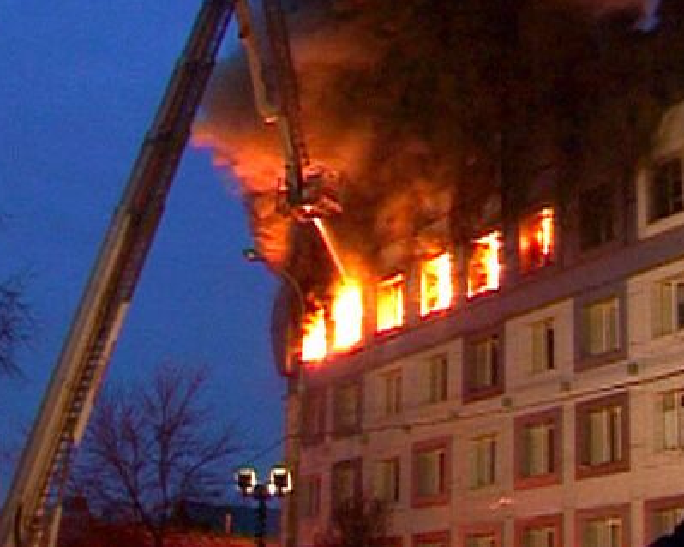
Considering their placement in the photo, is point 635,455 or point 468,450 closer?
point 635,455

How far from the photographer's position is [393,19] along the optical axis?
38.7m

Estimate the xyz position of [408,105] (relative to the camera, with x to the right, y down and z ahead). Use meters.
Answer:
(1.78, -4.48, 39.75)

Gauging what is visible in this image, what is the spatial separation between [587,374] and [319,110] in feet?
35.7

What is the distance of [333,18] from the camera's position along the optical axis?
126ft

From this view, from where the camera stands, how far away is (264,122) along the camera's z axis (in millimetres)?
39247

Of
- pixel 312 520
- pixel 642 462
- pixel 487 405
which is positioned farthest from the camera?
pixel 312 520

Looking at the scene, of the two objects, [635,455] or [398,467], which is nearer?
[635,455]

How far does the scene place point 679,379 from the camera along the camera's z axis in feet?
101

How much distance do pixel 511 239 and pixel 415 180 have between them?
405cm

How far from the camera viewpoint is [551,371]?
36.0 metres

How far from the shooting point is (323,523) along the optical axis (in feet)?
147

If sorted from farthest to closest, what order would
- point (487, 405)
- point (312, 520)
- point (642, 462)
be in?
point (312, 520) → point (487, 405) → point (642, 462)

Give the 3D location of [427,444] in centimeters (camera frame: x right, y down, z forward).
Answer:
(235, 470, 4080)

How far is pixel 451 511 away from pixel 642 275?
962cm

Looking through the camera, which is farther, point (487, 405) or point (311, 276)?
point (311, 276)

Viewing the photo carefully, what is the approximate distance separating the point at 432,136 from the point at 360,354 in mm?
8064

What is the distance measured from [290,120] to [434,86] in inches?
168

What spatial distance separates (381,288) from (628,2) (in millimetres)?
12488

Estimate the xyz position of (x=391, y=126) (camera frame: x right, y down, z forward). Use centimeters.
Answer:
(134, -397, 4021)

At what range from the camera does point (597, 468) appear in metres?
33.2

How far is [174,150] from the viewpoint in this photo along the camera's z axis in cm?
2999

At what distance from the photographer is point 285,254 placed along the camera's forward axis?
45233 millimetres
